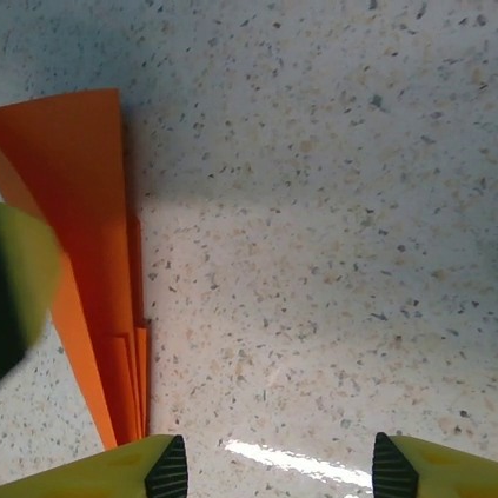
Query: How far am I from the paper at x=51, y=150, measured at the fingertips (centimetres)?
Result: Roughly 17.3 centimeters.
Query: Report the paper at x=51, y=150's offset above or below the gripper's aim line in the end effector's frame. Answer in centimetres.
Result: 3.8 centimeters up.
